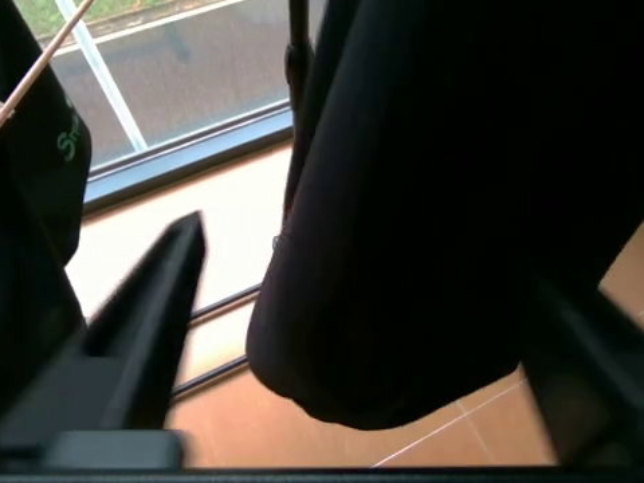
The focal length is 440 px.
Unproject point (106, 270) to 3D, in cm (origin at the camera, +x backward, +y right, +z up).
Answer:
(-112.9, -56.6, -7.4)

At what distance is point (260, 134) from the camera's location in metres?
1.28

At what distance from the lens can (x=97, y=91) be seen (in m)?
1.00

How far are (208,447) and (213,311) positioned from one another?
0.32m

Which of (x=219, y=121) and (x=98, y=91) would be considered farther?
(x=219, y=121)

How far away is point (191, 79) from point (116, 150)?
0.28 m

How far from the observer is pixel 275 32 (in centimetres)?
112.9

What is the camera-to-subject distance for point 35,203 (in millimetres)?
487

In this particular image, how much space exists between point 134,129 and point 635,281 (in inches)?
56.65

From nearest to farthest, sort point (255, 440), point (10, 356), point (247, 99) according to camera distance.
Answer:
point (10, 356), point (255, 440), point (247, 99)

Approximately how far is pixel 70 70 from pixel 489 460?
128.7 centimetres

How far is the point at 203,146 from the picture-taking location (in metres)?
1.25

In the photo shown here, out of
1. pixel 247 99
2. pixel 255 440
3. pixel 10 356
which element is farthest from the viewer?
pixel 247 99

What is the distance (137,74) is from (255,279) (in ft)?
1.90

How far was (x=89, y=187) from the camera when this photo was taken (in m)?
1.16

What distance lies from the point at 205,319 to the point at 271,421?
30.0 cm

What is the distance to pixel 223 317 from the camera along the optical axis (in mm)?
1117

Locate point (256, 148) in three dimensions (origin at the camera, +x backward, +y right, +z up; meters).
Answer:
(-1.315, -0.200, 0.283)

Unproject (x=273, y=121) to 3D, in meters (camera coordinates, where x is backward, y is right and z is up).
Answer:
(-1.311, -0.151, 0.362)

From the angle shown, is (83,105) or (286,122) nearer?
(83,105)

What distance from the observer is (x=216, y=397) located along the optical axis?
1.03m

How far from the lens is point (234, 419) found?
101.5cm

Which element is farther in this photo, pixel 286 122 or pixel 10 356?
pixel 286 122
